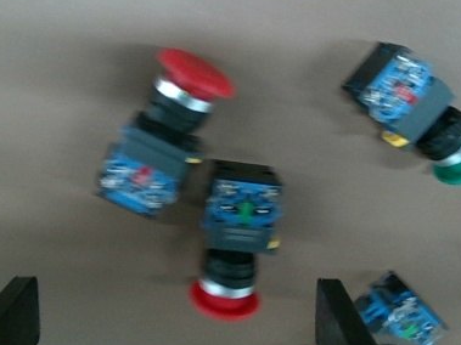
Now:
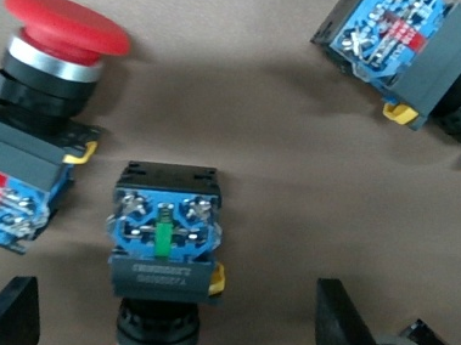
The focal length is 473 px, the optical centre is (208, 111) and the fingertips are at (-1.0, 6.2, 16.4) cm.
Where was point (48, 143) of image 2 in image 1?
[178, 149]
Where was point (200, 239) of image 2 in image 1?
[268, 213]
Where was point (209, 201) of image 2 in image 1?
[277, 189]
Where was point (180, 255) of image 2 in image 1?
[254, 223]
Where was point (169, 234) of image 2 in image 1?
[248, 210]
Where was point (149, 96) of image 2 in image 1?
[231, 117]
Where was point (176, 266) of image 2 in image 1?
[250, 230]
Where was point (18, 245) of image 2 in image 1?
[152, 214]
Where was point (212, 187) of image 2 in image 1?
[275, 180]
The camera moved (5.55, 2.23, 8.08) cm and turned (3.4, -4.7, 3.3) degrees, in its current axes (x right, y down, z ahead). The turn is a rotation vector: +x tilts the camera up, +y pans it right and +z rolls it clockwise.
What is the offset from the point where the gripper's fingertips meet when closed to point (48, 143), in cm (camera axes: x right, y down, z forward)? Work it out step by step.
In image 1: (178, 149)
Lens distortion: small
Corrected for the turn = (178, 149) rotated by (-3.4, 4.7, -3.3) degrees = (220, 178)
Shift in x = 220 - 48 = 172 px
Pixels from centre = 220 - 208 = 12 px
Depth = (focal length * move right - pixels from centre * move ahead) / shift = (473 * 5.55 - 12 * 8.08) / 172 = (2625.15 - 96.96) / 172 = 2528.19 / 172 = 14.7 cm
Right of the camera = (x - centre x) * depth / focal length = (48 - 208) * 14.7 / 473 = -5.0 cm
Down from the camera = (y - centre y) * depth / focal length = (143 - 111) * 14.7 / 473 = 1.0 cm
From the fingertips = (right, down, depth) - fingertips = (-5.0, 1.0, 14.7) - (-1.0, 6.2, 16.4) = (-4.0, -5.2, -1.7) cm
Between the fingers? no
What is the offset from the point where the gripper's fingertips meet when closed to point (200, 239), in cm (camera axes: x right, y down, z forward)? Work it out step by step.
In image 1: (268, 213)
Lens distortion: small
Corrected for the turn = (268, 213) rotated by (-3.4, 4.7, -3.3) degrees = (316, 240)
Shift in x = 316 - 200 = 116 px
Pixels from centre = 316 - 208 = 108 px
Depth = (focal length * move right - pixels from centre * move ahead) / shift = (473 * 5.55 - 108 * 8.08) / 116 = (2625.15 - 872.64) / 116 = 1752.51 / 116 = 15.1 cm
Right of the camera = (x - centre x) * depth / focal length = (200 - 208) * 15.1 / 473 = -0.3 cm
Down from the camera = (y - centre y) * depth / focal length = (239 - 111) * 15.1 / 473 = 4.1 cm
From the fingertips = (right, down, depth) - fingertips = (-0.3, 4.1, 15.1) - (-1.0, 6.2, 16.4) = (0.7, -2.1, -1.3) cm
Between the fingers? no
